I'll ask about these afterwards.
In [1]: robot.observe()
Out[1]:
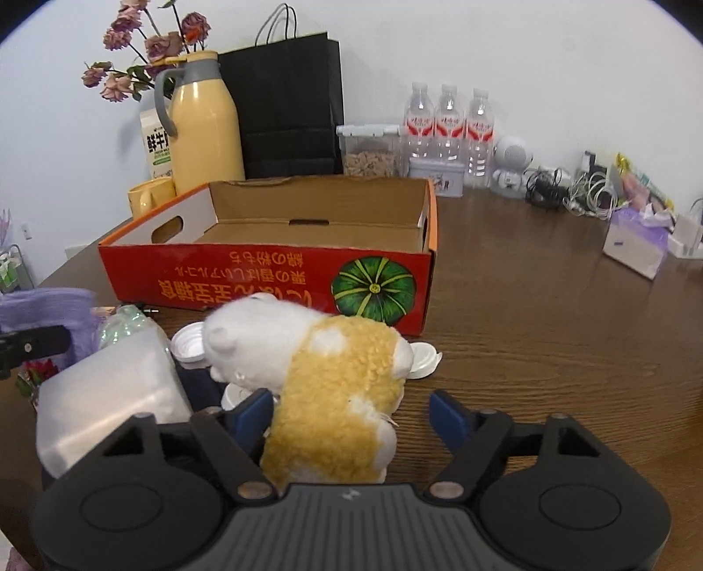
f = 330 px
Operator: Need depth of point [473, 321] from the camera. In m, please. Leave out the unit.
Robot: 0.257
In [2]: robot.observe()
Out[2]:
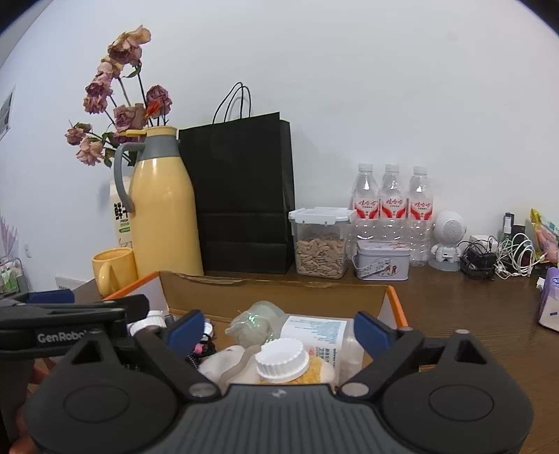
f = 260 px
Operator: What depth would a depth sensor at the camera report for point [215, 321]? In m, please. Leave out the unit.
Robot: 0.349
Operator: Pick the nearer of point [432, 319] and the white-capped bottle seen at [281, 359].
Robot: white-capped bottle seen at [281, 359]
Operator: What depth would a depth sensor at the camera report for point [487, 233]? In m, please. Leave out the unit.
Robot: 0.510
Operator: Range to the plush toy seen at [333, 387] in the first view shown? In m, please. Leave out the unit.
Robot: 0.136
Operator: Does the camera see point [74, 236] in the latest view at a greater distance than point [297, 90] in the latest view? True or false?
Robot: true
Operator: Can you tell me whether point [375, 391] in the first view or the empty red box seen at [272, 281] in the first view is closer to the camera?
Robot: point [375, 391] in the first view
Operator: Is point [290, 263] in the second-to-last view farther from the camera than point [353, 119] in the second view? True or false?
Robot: false
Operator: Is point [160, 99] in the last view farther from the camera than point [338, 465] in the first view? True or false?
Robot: true
